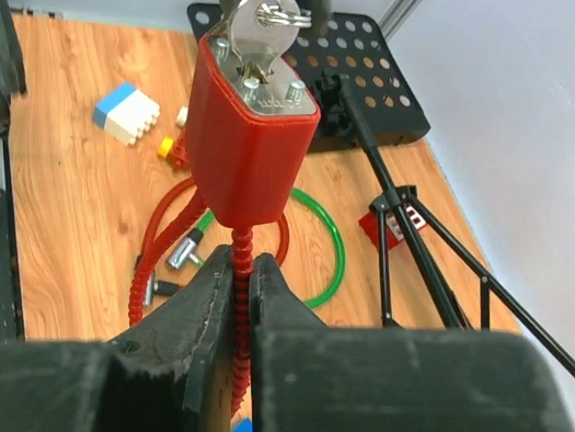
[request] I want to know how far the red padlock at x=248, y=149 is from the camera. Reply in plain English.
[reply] It's about 3.5 inches away.
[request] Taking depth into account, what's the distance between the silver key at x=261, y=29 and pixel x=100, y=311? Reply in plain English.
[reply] That's roughly 18.7 inches.
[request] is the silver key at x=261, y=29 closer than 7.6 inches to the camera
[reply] yes
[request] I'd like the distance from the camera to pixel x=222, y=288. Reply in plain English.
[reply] It's 4.2 inches away.
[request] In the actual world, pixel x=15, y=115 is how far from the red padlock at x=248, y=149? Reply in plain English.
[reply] 22.9 inches or so.
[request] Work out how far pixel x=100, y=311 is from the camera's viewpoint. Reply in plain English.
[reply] Roughly 19.6 inches.
